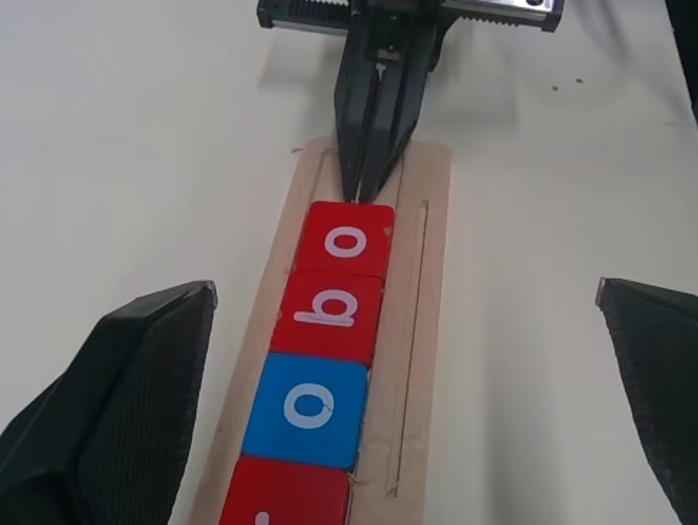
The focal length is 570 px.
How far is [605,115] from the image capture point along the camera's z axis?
26.2 centimetres

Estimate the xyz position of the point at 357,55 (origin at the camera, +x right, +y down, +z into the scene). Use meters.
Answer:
(0.004, -0.084, 0.228)

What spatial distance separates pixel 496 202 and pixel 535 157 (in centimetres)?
3.4

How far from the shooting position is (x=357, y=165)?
0.227 meters

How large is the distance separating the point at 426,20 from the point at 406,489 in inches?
6.82

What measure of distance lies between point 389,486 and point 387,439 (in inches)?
0.56

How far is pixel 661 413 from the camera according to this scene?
83 millimetres

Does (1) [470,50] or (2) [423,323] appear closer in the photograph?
(2) [423,323]

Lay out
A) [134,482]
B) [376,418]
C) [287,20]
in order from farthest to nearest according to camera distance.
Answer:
1. [287,20]
2. [376,418]
3. [134,482]

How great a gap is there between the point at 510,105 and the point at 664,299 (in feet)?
0.663

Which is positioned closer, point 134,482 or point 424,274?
point 134,482

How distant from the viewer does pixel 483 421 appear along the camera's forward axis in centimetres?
18.2

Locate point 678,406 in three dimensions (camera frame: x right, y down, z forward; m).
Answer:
(0.047, 0.021, 0.079)

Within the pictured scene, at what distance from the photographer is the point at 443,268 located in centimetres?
21.4

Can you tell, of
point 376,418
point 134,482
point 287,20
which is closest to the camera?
point 134,482

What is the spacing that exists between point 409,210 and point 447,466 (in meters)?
0.101

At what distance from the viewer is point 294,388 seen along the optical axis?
17.6 cm

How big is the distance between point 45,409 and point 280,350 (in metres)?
0.120

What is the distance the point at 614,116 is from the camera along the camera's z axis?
26.1 centimetres

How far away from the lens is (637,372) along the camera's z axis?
91 mm

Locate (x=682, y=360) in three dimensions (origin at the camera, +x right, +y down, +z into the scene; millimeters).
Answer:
(47, 14, 78)

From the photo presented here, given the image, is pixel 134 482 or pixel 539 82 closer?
pixel 134 482

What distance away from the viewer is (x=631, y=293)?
0.092 metres
